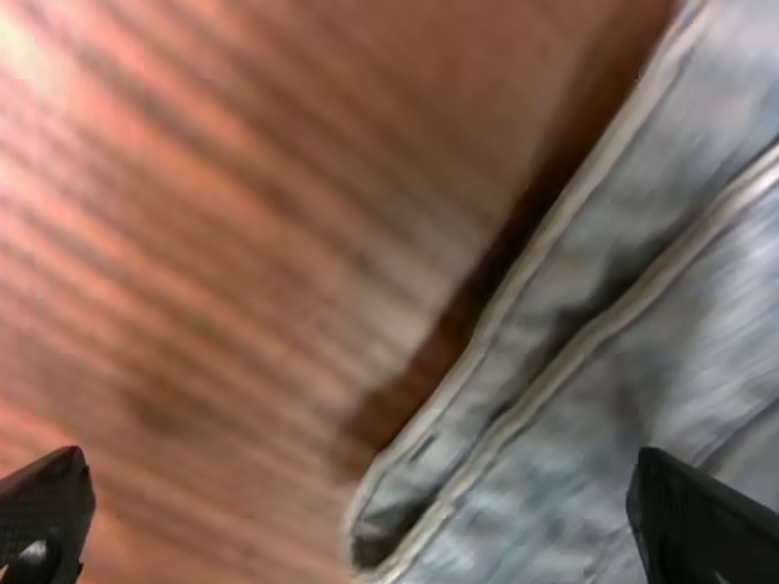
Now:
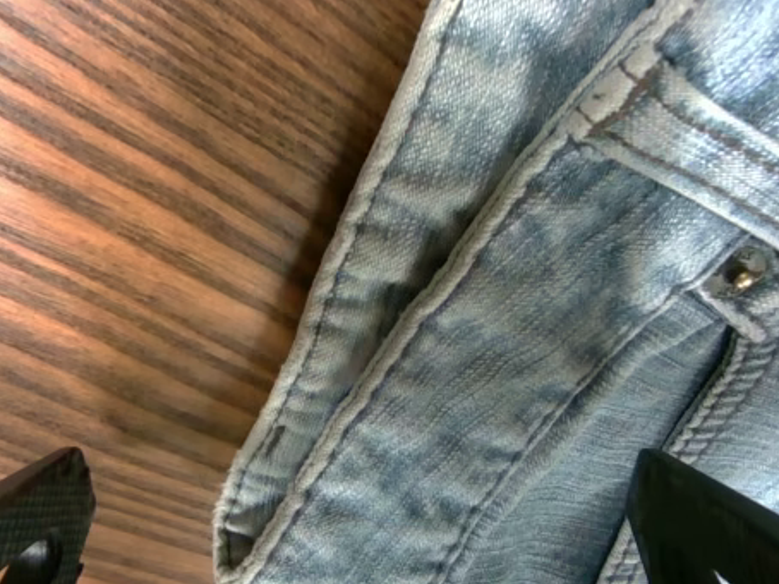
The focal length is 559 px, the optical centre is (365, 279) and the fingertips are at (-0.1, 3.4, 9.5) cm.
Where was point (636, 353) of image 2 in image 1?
out of view
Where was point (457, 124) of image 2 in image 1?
[676, 150]
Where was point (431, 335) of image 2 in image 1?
[608, 356]
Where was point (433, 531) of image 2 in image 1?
[572, 551]
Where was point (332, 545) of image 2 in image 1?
[474, 554]
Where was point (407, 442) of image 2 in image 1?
[559, 460]
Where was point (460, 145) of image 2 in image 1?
[674, 170]
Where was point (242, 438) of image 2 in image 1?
[387, 441]
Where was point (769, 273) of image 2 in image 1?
out of view
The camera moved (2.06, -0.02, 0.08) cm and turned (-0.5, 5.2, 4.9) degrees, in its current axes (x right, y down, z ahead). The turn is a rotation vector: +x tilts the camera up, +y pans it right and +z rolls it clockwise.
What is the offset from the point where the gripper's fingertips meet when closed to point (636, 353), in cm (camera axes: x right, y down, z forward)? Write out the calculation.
In image 1: out of view, so can't triangulate
Estimated depth ≈ 10.7 cm
Right of the camera = (x − centre x) × depth ÷ focal length = (636 − 365) × 10.7 ÷ 559 = 5.2 cm
Down from the camera = (y − centre y) × depth ÷ focal length = (353 − 279) × 10.7 ÷ 559 = 1.4 cm
From the fingertips = (right, down, depth) − fingertips = (5.2, 1.4, 10.7) − (-0.1, 3.4, 9.5) = (5.3, -2.0, 1.2) cm
If I closed now, would that point be between the fingertips? no
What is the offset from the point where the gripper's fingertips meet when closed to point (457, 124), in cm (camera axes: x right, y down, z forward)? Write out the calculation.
In image 1: (676, 150)
Lens distortion: small
With the camera's turn undone = (676, 150) rotated by (0.5, -5.2, -4.9) degrees = (602, 128)
Disparity in x = 602 − 457 = 145 px
Pixels from centre = 602 − 365 = 237 px
Depth = (focal length × move right − pixels from centre × move ahead) ÷ disparity = (559 × 2.06 − 237 × 0.08) ÷ 145 = (1151.54 − 18.96) ÷ 145 = 1132.58 ÷ 145 = 7.8 cm
Right of the camera = (x − centre x) × depth ÷ focal length = (457 − 365) × 7.8 ÷ 559 = 1.3 cm
Down from the camera = (y − centre y) × depth ÷ focal length = (124 − 279) × 7.8 ÷ 559 = -2.2 cm
From the fingertips = (right, down, depth) − fingertips = (1.3, -2.2, 7.8) − (-0.1, 3.4, 9.5) = (1.4, -5.6, -1.7) cm
If I closed now, would that point be between the fingertips? no
